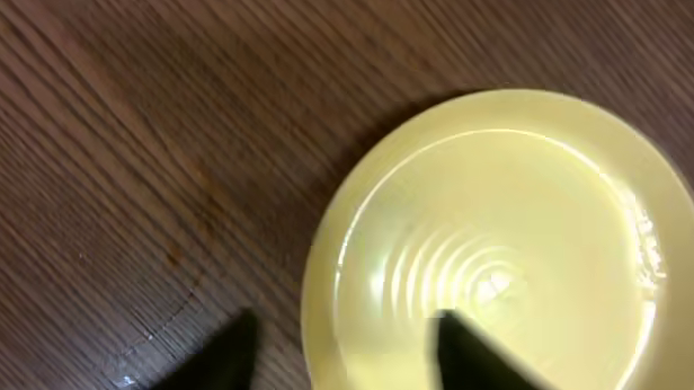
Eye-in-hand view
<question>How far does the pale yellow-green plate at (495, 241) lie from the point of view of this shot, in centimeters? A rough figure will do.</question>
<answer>16cm.</answer>
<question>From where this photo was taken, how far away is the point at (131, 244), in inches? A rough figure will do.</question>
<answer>6in.</answer>
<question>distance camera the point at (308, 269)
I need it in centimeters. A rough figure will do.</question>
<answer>15cm.</answer>
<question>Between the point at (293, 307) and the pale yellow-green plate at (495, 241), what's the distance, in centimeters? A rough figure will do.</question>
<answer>9cm.</answer>
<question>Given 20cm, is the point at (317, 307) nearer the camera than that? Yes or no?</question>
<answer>Yes.</answer>
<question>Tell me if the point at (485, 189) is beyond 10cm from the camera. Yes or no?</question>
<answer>Yes.</answer>
